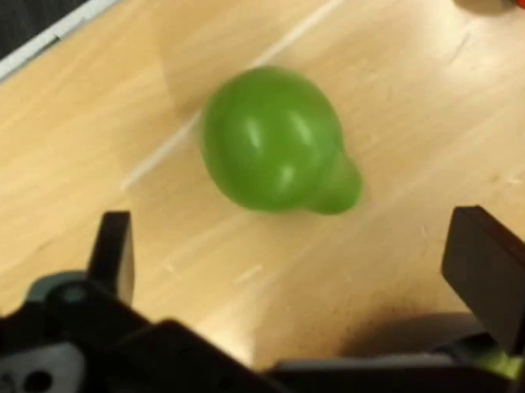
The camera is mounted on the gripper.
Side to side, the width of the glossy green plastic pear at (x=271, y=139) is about 61 millimeters.
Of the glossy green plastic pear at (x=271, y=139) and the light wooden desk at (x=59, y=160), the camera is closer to the glossy green plastic pear.
